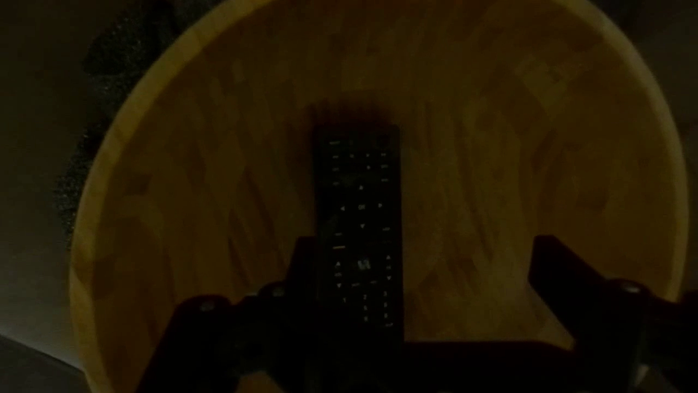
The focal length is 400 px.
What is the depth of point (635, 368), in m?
0.078
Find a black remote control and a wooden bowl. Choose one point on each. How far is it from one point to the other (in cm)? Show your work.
Black remote control: at (357, 148), depth ≈ 24.8 cm
Wooden bowl: at (510, 82), depth ≈ 21.6 cm
Gap in the image plane ≈ 8.7 cm
Depth gap = 24.8 − 21.6 = 3.2 cm
Straight-line distance = √(gap in the image plane² + depth gap²) = √(8.7² + 3.2²) = 9.3 cm
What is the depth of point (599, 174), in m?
0.220
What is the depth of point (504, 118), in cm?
23.9
